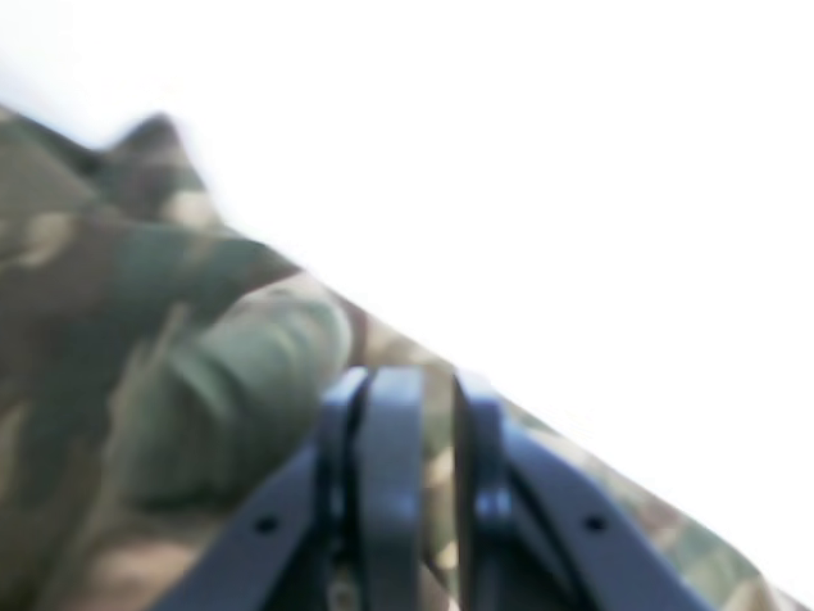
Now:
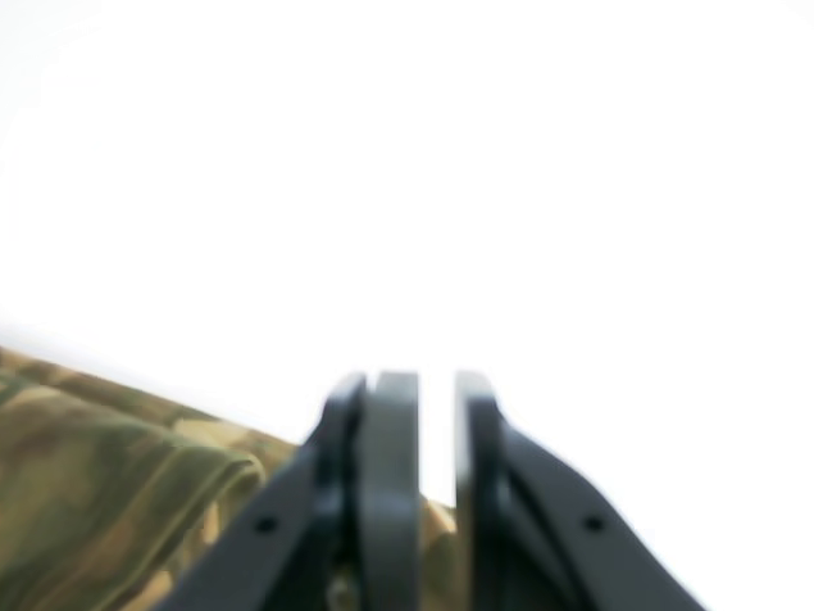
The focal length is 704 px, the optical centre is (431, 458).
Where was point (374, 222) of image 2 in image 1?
[728, 241]
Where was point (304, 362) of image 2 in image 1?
[629, 379]
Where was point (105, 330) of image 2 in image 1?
[441, 306]
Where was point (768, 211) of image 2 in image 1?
out of view
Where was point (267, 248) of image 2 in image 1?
[613, 249]
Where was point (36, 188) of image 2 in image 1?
[403, 147]
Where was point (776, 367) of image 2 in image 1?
out of view
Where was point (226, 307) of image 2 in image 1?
[561, 304]
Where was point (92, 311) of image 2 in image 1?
[433, 284]
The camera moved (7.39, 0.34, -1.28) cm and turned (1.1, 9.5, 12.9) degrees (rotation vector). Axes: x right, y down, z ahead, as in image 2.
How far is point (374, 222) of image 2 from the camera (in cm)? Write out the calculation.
In image 1: (728, 241)
Lens distortion: small
Corrected for the turn = (728, 241) rotated by (-1.1, -9.5, -12.9) degrees = (548, 221)
Shift in x = 548 - 374 = 174 px
Pixels from centre = 548 - 431 = 117 px
Depth = (focal length * move right - pixels from centre * move ahead) / shift = (704 * 7.39 - 117 * (-1.28)) / 174 = (5202.56 - (-149.76)) / 174 = 5352.32 / 174 = 30.8 cm
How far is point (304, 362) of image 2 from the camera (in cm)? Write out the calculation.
In image 1: (629, 379)
Lens distortion: small
Corrected for the turn = (629, 379) rotated by (-1.1, -9.5, -12.9) degrees = (488, 367)
Shift in x = 488 - 304 = 184 px
Pixels from centre = 488 - 431 = 57 px
Depth = (focal length * move right - pixels from centre * move ahead) / shift = (704 * 7.39 - 57 * (-1.28)) / 184 = (5202.56 - (-72.96)) / 184 = 5275.52 / 184 = 28.7 cm
